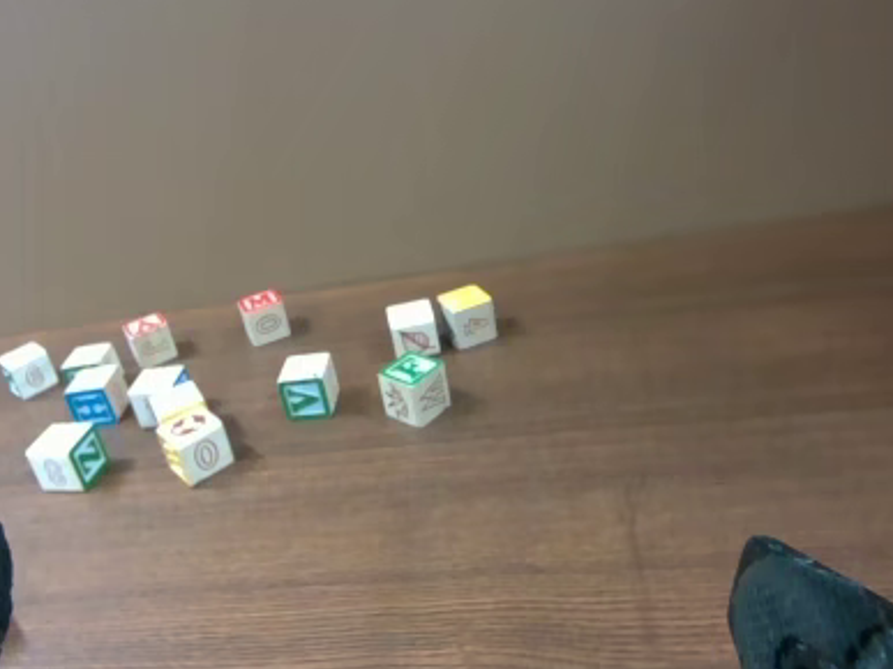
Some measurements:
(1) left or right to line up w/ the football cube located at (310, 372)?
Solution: left
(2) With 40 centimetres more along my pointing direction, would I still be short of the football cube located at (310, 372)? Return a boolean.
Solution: False
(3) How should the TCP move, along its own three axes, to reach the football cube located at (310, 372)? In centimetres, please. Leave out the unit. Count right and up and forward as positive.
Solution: (-4, -16, 33)
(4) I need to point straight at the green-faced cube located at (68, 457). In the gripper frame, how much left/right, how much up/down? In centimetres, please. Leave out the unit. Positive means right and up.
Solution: (-18, -19)
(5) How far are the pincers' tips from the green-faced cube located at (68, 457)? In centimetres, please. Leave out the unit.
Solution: 39
